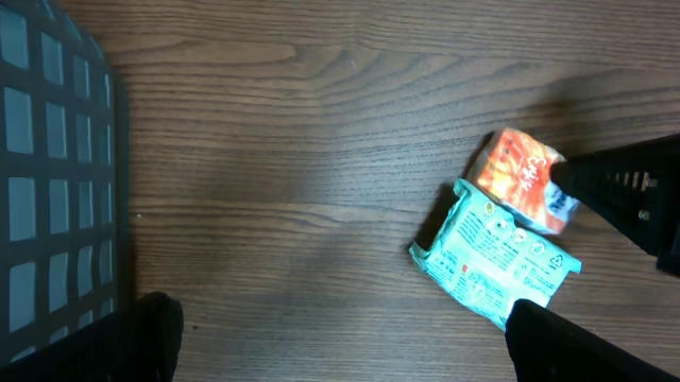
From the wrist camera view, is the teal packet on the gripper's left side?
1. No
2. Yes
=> 1. No
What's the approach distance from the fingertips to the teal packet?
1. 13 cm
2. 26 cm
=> 1. 13 cm
